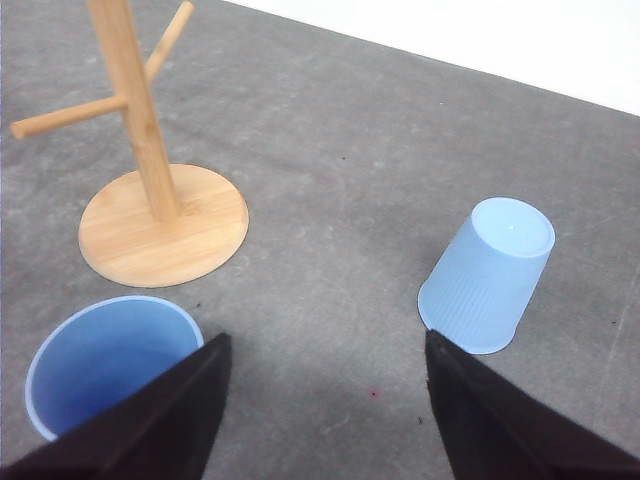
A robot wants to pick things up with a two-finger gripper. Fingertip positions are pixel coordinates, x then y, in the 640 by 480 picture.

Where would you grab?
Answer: [[439, 234], [551, 290]]

